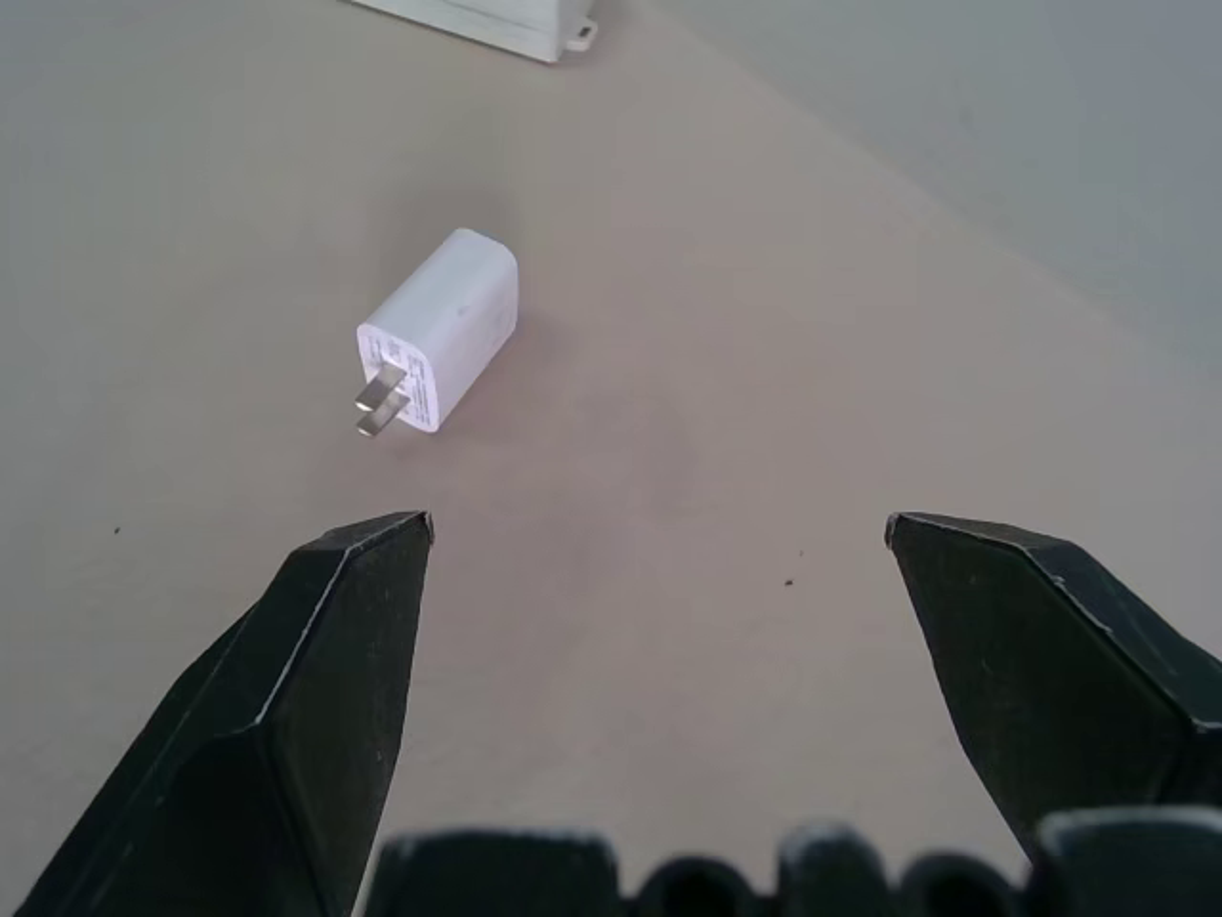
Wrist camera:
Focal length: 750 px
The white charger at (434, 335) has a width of 33 mm.
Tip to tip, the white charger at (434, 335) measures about 68 mm.
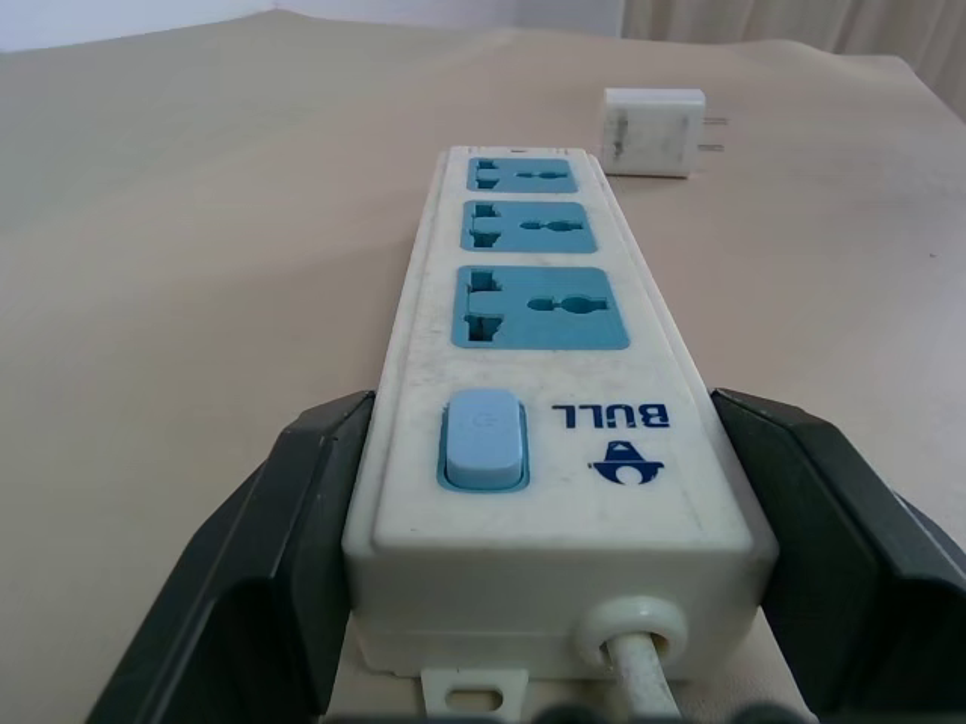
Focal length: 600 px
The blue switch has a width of 11 mm.
